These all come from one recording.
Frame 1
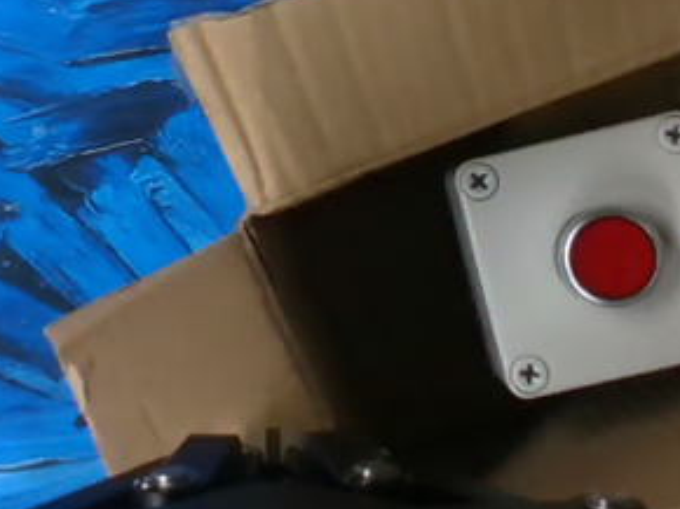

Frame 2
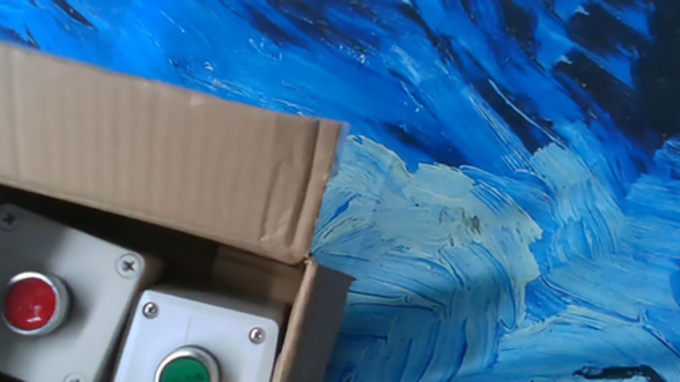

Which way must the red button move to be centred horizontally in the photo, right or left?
right
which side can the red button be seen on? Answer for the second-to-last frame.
right
